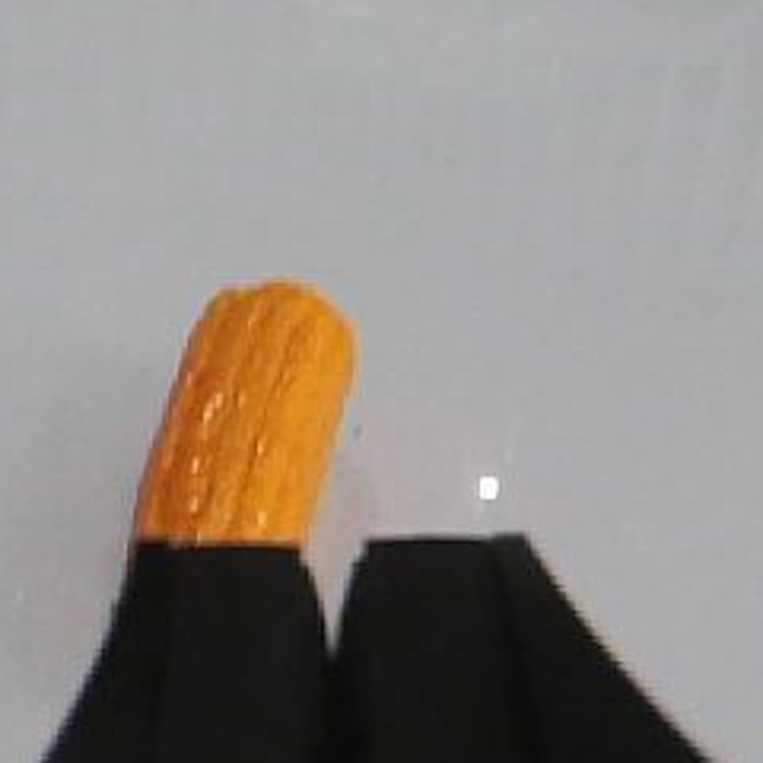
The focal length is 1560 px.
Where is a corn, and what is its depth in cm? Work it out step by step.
Location: (246, 411)
Opposite edges: (174, 397), (335, 446)
Apparent span = √((335 - 174)² + (446 - 397)²) = 168 px
Actual span ≈ 4.3 cm
Depth = focal length × actual span / apparent span = 1560 × 4.3 / 168 = 39.9 cm
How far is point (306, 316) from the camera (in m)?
0.423
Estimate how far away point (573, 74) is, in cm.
71.6
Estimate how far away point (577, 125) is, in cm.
66.4
